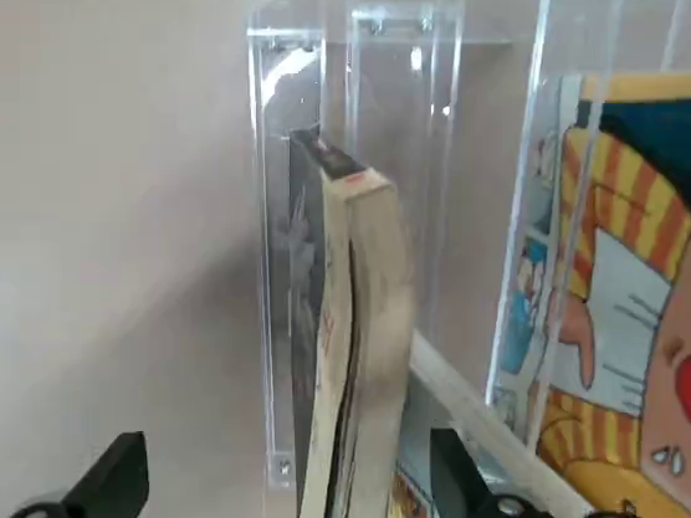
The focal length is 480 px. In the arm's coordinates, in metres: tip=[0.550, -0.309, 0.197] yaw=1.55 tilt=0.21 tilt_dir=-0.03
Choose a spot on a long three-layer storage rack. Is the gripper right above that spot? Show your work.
Long three-layer storage rack: at (275, 213)
Spot straight below the gripper: (301, 335)
Offset right in the image ≈ -0.022 m
Offset up in the image ≈ 0.031 m
Image right, in the arm's axes = (cos(yaw), sin(yaw)) = (cos(1.55), sin(1.55)) = (0.021, 1.000)
Image up, in the arm's axes = (-sin(yaw), cos(yaw)) = (-1.000, 0.021)
Move = offset right · image right + offset up · image up = -0.022 · (0.021, 1.000) + 0.031 · (-1.000, 0.021) = (-0.031, -0.021) m
New position = tip + move = (0.550, -0.309) + (-0.031, -0.021) = (0.519, -0.330) m
Distance to move = √((-0.031)² + (-0.021)²) = 0.037 m
Lined up (within 0.02 m)? 0.037 ≥ 0.02, so no
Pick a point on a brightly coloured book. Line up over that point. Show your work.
Brightly coloured book: at (629, 276)
Spot straight below the gripper: (301, 335)
Offset right in the image ≈ 0.085 m
Offset up in the image ≈ 0.060 m
Image right, in the arm's axes = (cos(yaw), sin(yaw)) = (cos(1.55), sin(1.55)) = (0.021, 1.000)
Image up, in the arm's axes = (-sin(yaw), cos(yaw)) = (-1.000, 0.021)
Move = offset right · image right + offset up · image up = 0.085 · (0.021, 1.000) + 0.060 · (-1.000, 0.021) = (-0.058, 0.086) m
New position = tip + move = (0.550, -0.309) + (-0.058, 0.086) = (0.492, -0.223) m
Distance to move = √((-0.058)² + 0.086²) = 0.104 m
Already lined up (within 0.02 m)? 0.104 ≥ 0.02, so no
